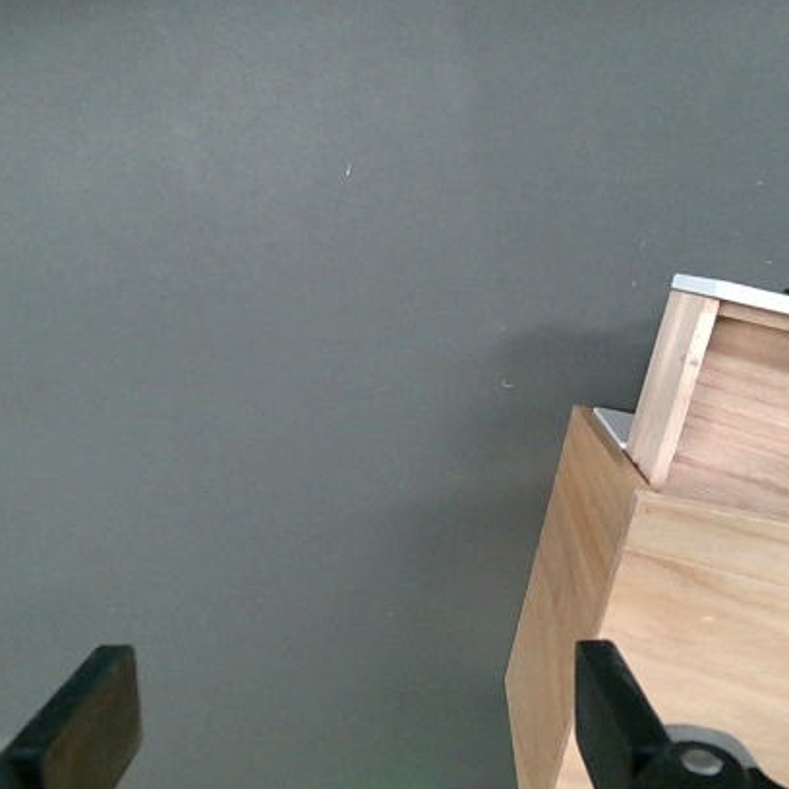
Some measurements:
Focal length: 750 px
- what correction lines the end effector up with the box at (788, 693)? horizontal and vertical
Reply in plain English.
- I'd say 0.225 m right and 0.120 m down.
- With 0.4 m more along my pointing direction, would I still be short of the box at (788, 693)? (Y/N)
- N
